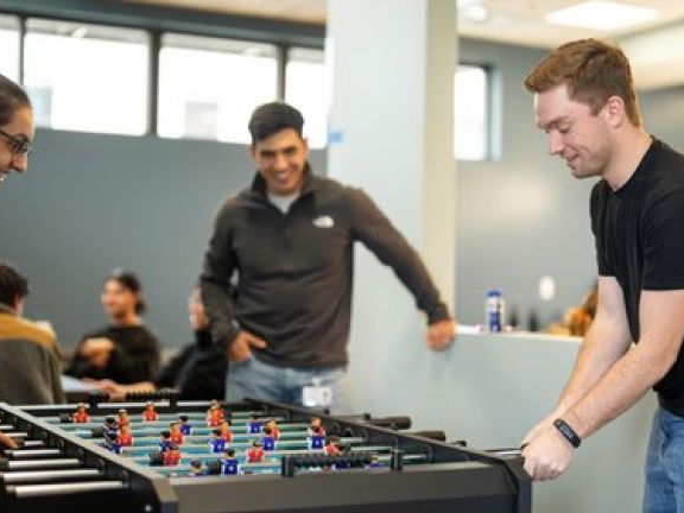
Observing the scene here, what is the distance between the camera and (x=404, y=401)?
4.52 m

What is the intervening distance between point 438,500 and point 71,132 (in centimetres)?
638

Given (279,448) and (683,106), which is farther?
(683,106)

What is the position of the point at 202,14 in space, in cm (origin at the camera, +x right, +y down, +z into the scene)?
(-102, -176, 837)

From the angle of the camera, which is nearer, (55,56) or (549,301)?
(55,56)

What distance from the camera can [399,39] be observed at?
4.69 m

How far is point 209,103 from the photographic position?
8.58 m

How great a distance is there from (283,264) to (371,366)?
114 centimetres

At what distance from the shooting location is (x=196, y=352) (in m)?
5.40

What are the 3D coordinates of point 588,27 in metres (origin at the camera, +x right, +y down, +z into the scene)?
(1.78, -1.65, 8.27)

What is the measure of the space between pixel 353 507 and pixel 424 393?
2358 millimetres

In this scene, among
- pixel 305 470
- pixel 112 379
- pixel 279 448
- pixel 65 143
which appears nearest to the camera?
pixel 305 470

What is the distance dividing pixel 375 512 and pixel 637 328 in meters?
0.79

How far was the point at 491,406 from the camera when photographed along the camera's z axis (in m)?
3.98

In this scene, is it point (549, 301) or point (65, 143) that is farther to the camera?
point (549, 301)

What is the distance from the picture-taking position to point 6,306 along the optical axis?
4024mm

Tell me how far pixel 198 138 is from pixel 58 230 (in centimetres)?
126

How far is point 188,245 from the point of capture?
27.4ft

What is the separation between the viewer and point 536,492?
3.75m

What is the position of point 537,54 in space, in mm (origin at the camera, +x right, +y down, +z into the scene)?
(1611, -1669, 9450)

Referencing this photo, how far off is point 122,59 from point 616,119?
643 cm

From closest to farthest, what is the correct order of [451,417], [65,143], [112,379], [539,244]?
[451,417], [112,379], [65,143], [539,244]

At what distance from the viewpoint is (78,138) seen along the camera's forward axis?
8029 mm
